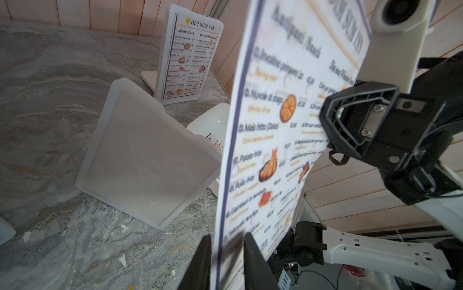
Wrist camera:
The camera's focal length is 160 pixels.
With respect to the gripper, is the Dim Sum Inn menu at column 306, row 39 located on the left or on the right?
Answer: Right
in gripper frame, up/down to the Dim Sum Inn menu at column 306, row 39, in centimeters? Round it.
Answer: Up: 10 cm
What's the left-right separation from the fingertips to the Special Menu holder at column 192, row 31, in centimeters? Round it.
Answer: Left: 8 cm
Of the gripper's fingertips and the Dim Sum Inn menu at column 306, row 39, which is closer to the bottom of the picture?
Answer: The gripper's fingertips
